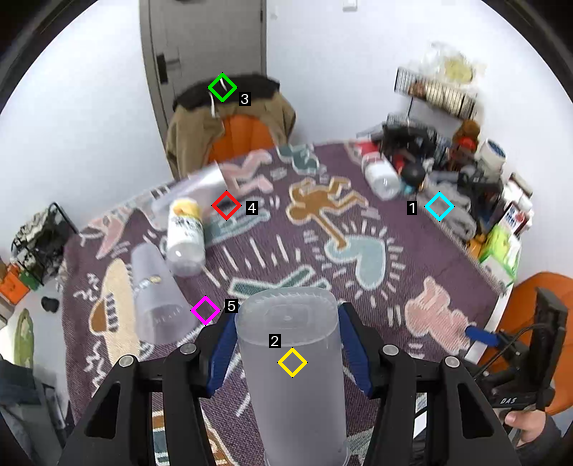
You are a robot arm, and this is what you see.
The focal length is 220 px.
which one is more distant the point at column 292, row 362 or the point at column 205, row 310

the point at column 205, row 310

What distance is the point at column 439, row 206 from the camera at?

422 millimeters

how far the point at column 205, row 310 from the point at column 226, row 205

223 millimeters

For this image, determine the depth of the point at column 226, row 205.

435 millimeters

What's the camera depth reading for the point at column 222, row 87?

783 millimeters

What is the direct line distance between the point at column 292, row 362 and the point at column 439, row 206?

506 millimeters

